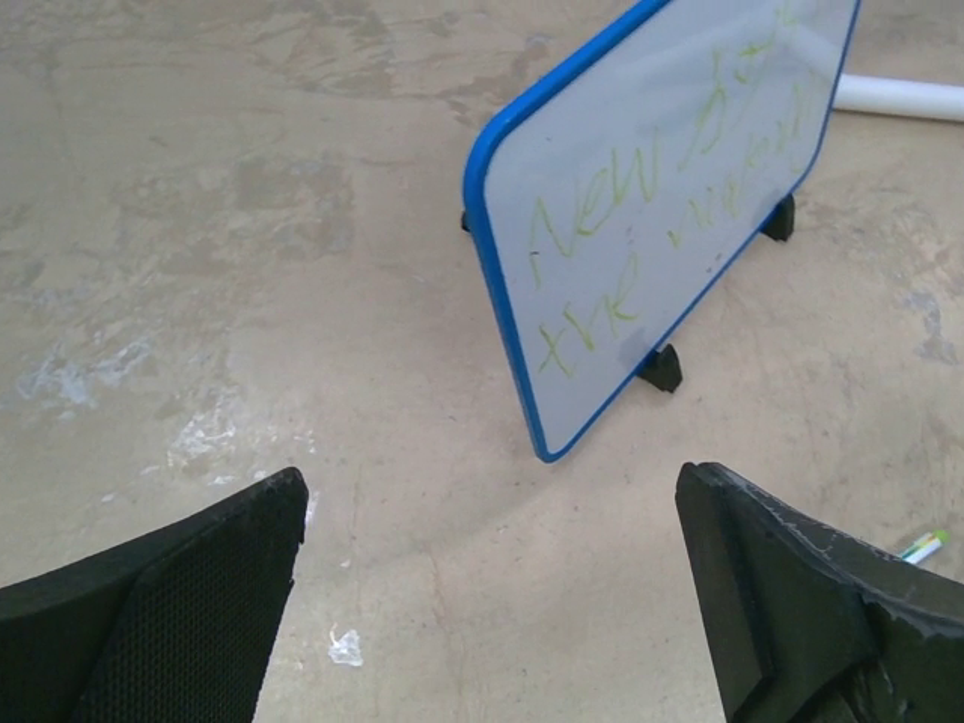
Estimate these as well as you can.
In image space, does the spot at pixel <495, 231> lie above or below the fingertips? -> above
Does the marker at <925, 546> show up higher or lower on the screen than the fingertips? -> lower
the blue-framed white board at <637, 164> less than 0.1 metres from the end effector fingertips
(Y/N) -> N
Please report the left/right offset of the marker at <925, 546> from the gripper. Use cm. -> right 24.0 centimetres
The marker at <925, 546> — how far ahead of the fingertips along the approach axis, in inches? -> ~3.7 inches
